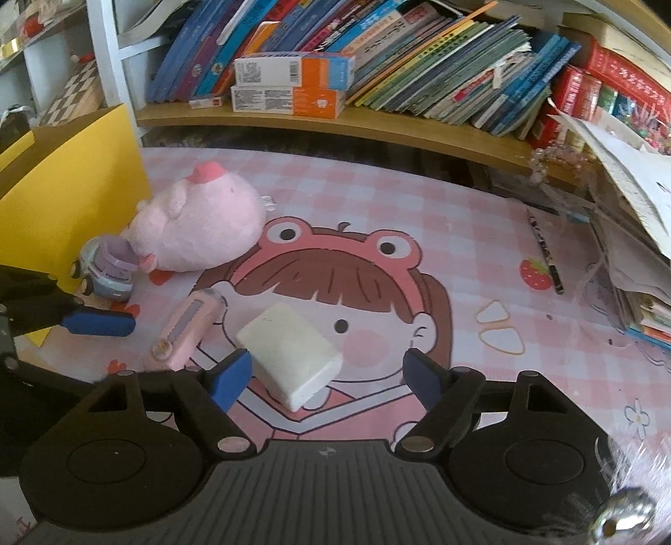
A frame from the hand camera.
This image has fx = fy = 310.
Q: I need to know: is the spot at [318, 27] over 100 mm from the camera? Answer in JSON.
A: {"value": true}
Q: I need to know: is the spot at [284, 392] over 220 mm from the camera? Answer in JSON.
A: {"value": false}
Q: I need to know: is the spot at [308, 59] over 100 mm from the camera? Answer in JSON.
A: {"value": true}
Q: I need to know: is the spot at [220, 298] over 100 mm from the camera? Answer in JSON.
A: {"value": true}
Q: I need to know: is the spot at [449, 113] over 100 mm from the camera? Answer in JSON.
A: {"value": true}
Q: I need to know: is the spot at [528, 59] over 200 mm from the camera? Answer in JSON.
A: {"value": true}
